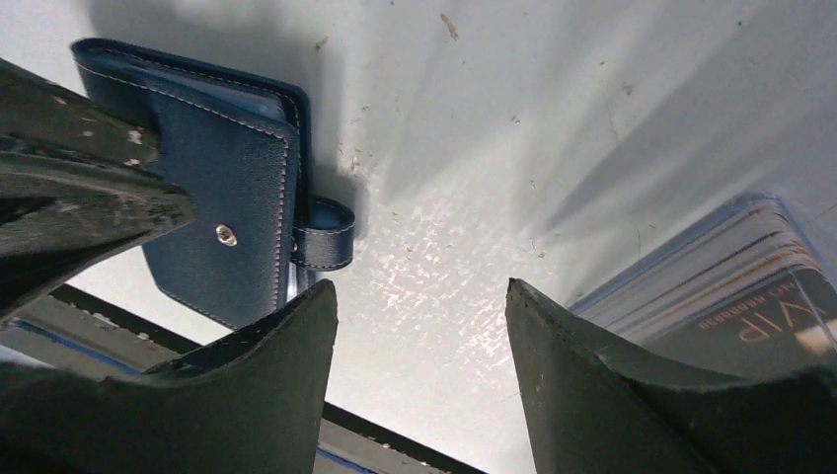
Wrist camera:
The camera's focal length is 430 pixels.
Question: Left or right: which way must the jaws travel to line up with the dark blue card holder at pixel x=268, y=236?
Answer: left

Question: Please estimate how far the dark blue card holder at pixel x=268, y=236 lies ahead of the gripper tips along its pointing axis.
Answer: 1.3 centimetres

